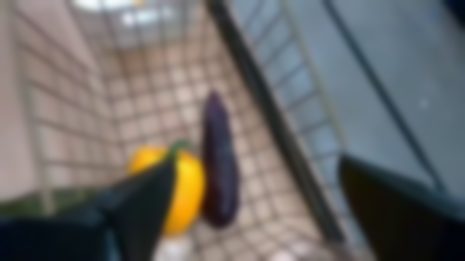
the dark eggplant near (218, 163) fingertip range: 0.150 m
